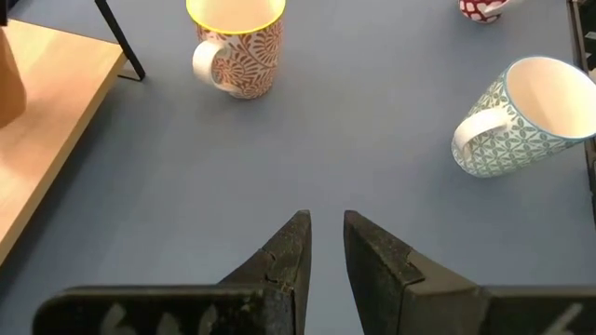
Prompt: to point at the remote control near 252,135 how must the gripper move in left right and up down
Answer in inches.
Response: I don't see a remote control.

Prompt: Where in the image can you see a red-patterned mug?
Response: 237,42

